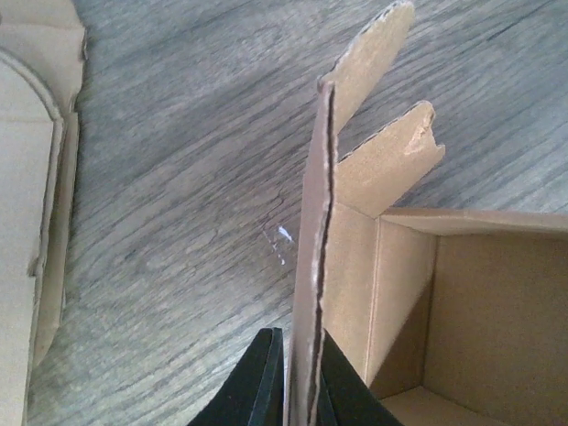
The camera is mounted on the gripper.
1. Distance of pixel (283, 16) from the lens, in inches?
around 9.1 in
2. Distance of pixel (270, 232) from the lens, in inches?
around 8.8 in
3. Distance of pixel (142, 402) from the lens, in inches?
around 8.4 in
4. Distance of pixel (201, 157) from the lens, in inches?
around 8.8 in
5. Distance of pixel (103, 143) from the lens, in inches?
around 8.7 in
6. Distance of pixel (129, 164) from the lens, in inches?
around 8.7 in
